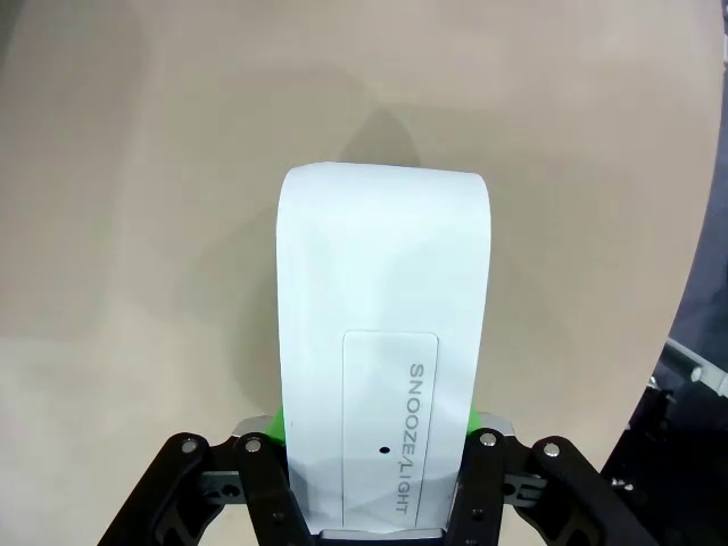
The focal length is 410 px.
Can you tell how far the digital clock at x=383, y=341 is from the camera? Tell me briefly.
The camera is 9.2 cm from the digital clock at x=383, y=341.
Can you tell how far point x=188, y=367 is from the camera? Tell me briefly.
The camera is 17.6 cm from point x=188, y=367.
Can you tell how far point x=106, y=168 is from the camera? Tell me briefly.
The camera is 15.1 cm from point x=106, y=168.
